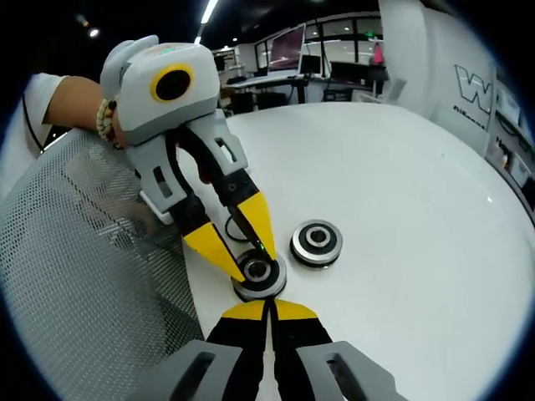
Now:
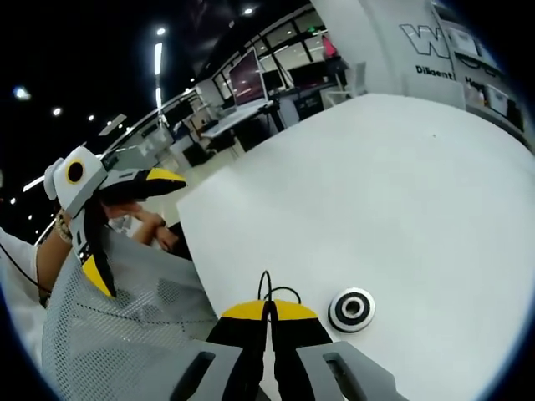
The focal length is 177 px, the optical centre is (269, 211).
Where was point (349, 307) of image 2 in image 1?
[314, 234]
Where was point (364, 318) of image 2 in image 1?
[329, 250]
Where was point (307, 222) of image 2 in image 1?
[297, 167]
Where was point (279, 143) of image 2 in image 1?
[297, 111]
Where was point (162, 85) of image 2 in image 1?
[204, 35]
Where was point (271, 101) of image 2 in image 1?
[302, 75]
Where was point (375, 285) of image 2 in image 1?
[346, 234]
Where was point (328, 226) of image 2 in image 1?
[315, 175]
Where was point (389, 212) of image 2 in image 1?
[376, 184]
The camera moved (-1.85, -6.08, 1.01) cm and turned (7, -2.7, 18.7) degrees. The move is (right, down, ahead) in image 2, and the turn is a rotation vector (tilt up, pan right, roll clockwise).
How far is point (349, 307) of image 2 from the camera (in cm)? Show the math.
In image 1: (314, 234)
Lens distortion: too large to triangulate
Depth ≈ 12.8 cm
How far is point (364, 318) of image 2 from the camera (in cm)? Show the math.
In image 1: (329, 250)
Lens distortion: too large to triangulate
Depth ≈ 11.5 cm
